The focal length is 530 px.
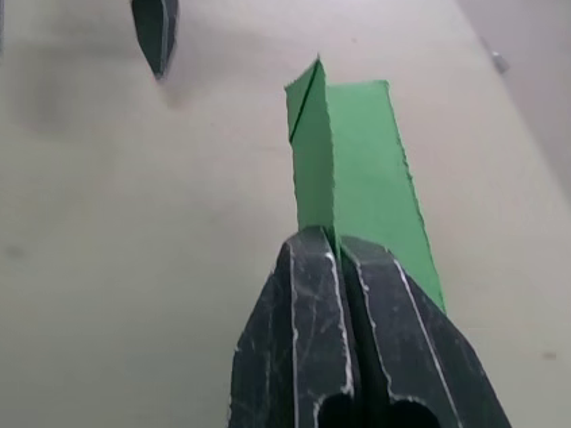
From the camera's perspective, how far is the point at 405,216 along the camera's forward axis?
0.14 meters

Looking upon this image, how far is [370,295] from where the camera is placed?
7.0cm

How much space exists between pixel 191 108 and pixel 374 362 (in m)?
0.23

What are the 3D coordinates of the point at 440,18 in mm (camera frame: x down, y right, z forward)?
(-148, 117, 386)

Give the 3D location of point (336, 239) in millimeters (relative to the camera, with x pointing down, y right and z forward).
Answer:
(4, 9, 91)

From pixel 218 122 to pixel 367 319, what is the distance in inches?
8.34

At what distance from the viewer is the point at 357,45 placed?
1.109 ft

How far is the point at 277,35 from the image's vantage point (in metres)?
0.32

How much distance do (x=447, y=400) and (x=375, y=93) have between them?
0.12 m

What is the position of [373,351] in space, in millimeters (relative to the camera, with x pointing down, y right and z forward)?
(16, 10, 64)

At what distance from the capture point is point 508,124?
1.036ft

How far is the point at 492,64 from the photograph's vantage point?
1.177 feet

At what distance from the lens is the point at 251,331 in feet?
0.23

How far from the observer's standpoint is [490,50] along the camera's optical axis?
14.60 inches

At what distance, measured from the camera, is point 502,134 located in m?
0.31

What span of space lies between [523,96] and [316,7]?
0.15 meters
